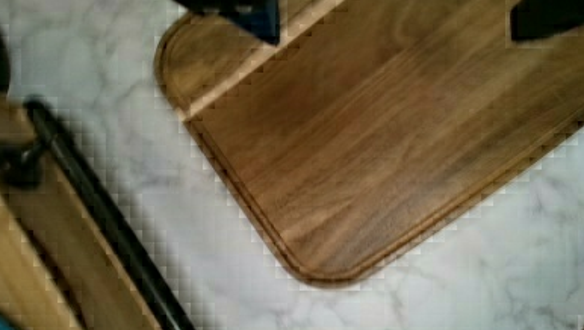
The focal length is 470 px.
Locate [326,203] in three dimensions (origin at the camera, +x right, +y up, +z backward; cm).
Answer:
(3.1, -3.6, -42.8)

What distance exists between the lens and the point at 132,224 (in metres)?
0.467

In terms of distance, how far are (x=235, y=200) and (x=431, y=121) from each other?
0.196 meters

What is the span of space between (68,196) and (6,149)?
6.7cm

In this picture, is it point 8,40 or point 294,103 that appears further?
point 8,40

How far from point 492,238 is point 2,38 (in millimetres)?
541

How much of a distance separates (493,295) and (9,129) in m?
0.453

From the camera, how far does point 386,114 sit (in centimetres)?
42.7

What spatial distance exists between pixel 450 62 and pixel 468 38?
0.028 m

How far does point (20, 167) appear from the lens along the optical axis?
0.392 meters

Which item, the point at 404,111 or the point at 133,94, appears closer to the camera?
the point at 404,111

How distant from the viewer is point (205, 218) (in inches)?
18.04

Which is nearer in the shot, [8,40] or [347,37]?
[347,37]

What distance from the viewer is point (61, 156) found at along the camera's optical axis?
1.314 ft

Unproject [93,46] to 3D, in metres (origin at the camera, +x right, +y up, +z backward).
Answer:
(-0.207, 0.124, -0.491)

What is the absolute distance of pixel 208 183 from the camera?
461mm

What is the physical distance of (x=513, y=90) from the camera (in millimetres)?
415

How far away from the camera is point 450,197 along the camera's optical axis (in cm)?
41.3

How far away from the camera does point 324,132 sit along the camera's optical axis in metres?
0.434

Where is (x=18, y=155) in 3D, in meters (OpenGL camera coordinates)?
(-0.228, 0.008, -0.395)

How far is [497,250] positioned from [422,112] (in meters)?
0.141
